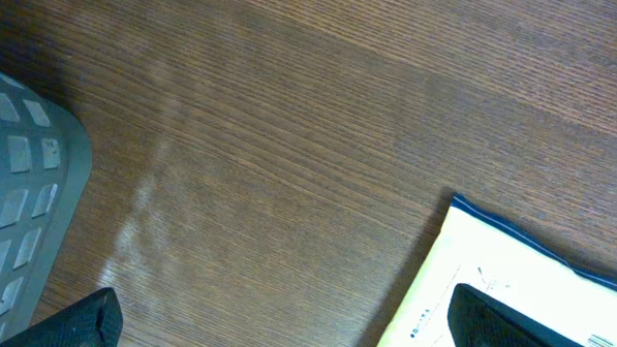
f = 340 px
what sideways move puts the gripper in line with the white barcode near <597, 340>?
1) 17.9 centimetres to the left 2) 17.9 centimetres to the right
2
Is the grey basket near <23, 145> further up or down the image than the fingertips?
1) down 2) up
2
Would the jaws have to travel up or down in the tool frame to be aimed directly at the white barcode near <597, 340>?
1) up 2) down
2
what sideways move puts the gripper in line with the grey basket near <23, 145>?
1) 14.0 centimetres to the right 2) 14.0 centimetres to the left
2
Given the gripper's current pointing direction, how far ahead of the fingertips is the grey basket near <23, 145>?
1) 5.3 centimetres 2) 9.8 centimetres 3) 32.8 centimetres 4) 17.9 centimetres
2
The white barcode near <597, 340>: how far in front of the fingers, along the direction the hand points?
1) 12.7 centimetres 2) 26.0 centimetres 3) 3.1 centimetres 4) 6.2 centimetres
4
